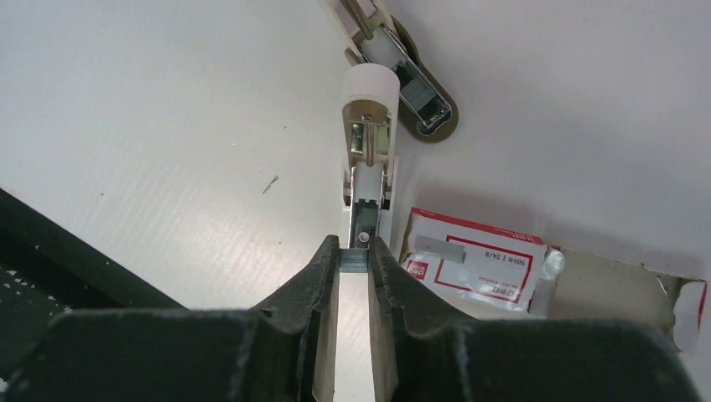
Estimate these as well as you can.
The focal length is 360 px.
Input: I want the depth gap: how far behind the red-and-white staple box @ column 482, row 255 is the white table @ column 168, row 126?
Output: around 0.029 meters
Input: I want the depth gap: how far behind the surface at column 389, row 188 is the surface at column 72, row 133?
Output: around 0.045 meters
Input: I want the depth gap: how far behind the surface at column 598, row 253 is the black rail @ column 42, row 260?
Output: around 0.038 meters
Input: I want the depth gap: how far behind the surface at column 303, row 316 is the surface at column 33, row 251?
Output: around 0.155 meters
Input: How far apart are the white table @ column 168, row 126 and the black rail @ column 42, row 260 in real space, point to point?
Output: around 0.124 meters
Input: How far into the scene is the surface at column 536, row 149, counting from the camera?
Output: around 0.186 meters
Input: How far is the red-and-white staple box @ column 482, row 255 located from the surface at column 33, row 251?
Output: around 0.271 meters
